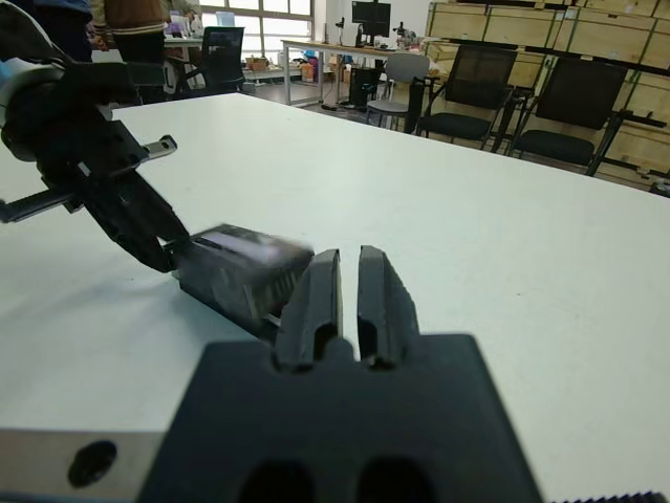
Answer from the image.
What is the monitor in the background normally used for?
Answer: It is normally used for displaying images and text from a computer.
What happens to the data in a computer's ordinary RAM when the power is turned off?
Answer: It is lost, because ordinary RAM needs power to hold data.
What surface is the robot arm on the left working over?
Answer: A large white tabletop.
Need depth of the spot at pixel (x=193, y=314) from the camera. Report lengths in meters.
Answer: I'd say 0.23 meters.
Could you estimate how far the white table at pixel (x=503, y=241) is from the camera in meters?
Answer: About 0.33 meters from the camera.
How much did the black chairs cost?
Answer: The photo doesn't show what the chairs cost, so I can't tell.
